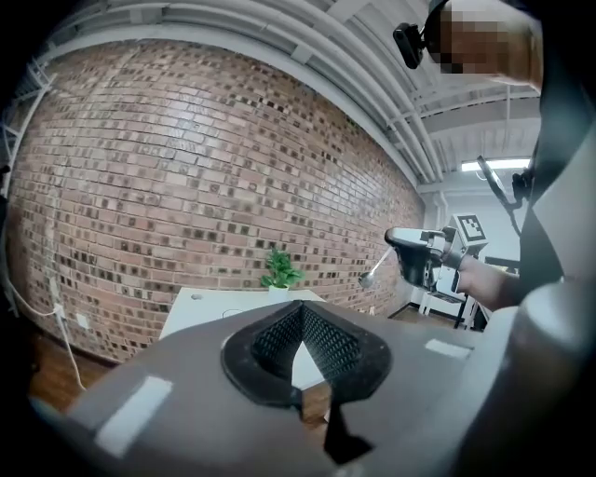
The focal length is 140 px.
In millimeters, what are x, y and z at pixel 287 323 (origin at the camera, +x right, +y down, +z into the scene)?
(-8, 60, 86)

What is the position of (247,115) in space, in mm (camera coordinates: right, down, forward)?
(-318, -731, 669)

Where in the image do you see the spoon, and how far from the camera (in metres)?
[368, 278], 0.235 metres

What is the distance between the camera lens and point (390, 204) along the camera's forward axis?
5.160 ft

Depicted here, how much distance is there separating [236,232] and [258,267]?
0.244 meters

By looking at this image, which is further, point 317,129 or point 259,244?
point 317,129

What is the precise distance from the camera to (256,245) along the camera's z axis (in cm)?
78.6

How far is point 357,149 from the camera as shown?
117.9 cm

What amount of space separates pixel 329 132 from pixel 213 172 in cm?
93.7

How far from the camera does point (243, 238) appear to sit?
0.746 m

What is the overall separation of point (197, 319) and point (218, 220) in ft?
1.542

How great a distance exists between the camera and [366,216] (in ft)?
4.277

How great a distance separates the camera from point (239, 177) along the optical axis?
703 millimetres

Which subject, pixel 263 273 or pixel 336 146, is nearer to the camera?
pixel 263 273

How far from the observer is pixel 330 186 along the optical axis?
1031 millimetres

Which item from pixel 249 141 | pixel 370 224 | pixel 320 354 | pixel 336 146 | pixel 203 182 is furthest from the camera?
pixel 370 224

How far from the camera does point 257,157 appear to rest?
74.0 centimetres

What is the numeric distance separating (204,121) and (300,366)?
1169mm
